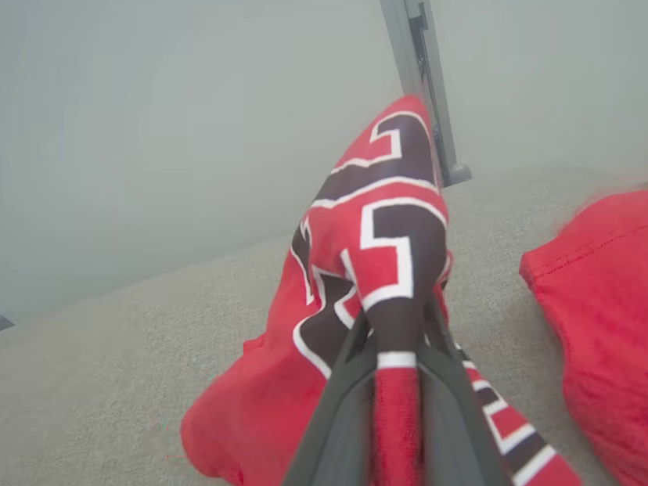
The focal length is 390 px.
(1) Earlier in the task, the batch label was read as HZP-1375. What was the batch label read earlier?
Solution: The batch label was HZP-1375.
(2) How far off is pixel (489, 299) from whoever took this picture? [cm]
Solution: about 26.9 centimeters
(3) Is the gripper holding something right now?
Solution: Yes, something is gripped between its jaws.
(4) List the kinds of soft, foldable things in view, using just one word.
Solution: Cloth
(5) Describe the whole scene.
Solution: A dark gripper is holding up a red cloth with a black and white pattern above a speckled grey surface. More red cloth is at the right edge. Behind them is a plain, pale grey background with a metal post near the top.
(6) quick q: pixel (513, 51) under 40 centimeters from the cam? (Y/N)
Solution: N
